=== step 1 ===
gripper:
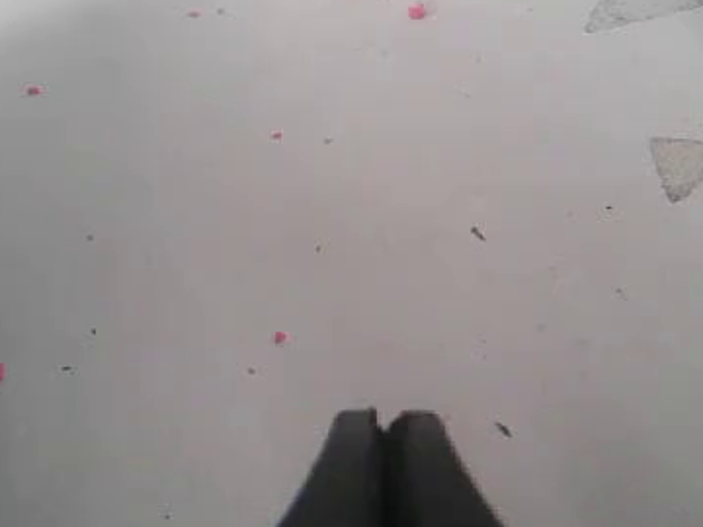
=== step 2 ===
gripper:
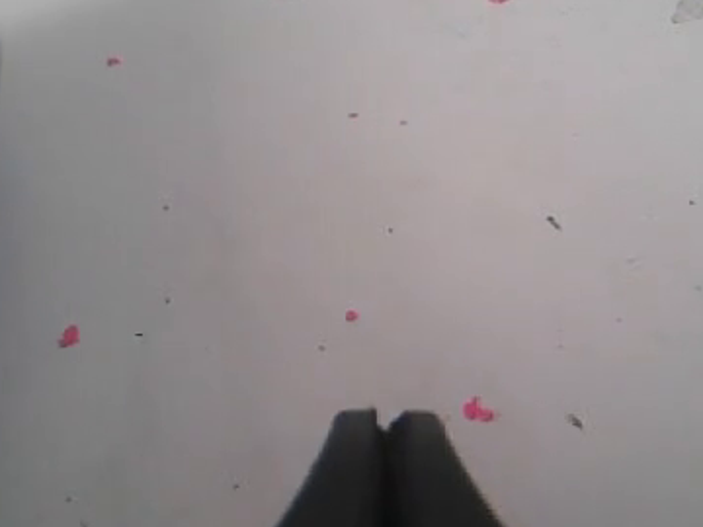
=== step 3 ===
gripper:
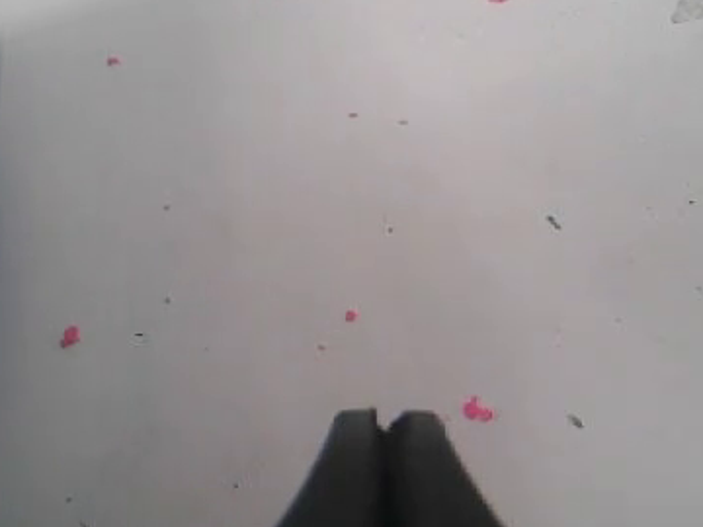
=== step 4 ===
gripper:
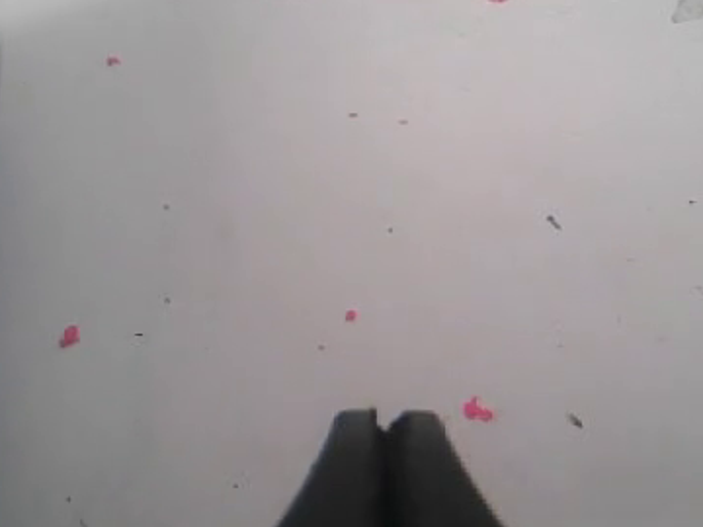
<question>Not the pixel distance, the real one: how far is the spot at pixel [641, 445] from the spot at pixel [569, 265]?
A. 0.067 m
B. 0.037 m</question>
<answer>A. 0.067 m</answer>
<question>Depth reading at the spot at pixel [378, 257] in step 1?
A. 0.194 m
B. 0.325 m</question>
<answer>B. 0.325 m</answer>
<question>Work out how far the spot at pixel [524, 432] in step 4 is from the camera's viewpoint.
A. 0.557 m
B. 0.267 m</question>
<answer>B. 0.267 m</answer>
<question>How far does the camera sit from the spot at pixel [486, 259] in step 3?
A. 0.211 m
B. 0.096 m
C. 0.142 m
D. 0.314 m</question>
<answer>D. 0.314 m</answer>
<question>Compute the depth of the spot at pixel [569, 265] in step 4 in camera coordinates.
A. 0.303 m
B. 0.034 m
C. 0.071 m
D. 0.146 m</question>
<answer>A. 0.303 m</answer>
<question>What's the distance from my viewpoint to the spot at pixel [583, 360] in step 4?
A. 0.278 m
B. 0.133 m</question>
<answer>A. 0.278 m</answer>
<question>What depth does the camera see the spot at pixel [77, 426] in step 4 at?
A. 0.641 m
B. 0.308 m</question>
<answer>B. 0.308 m</answer>
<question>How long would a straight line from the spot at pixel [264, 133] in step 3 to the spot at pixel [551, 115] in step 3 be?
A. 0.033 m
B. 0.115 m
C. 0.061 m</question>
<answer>B. 0.115 m</answer>
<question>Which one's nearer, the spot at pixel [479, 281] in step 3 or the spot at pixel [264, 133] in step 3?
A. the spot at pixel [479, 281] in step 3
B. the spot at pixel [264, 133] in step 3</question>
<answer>A. the spot at pixel [479, 281] in step 3</answer>
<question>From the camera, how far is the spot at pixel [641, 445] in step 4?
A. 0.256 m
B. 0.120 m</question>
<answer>A. 0.256 m</answer>
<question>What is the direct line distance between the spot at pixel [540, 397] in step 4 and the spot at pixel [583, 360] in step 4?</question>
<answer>0.017 m</answer>
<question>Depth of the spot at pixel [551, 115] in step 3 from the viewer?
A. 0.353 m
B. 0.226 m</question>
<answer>A. 0.353 m</answer>
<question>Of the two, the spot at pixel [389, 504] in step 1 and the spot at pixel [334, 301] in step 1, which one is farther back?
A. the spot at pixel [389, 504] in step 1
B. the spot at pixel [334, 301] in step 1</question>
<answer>B. the spot at pixel [334, 301] in step 1</answer>
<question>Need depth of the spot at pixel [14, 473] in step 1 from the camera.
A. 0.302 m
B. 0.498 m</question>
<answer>A. 0.302 m</answer>
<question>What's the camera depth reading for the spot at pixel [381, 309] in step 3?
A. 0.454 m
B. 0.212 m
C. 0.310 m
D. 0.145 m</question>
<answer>C. 0.310 m</answer>
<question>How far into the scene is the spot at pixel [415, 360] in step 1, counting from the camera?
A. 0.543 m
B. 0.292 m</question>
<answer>B. 0.292 m</answer>
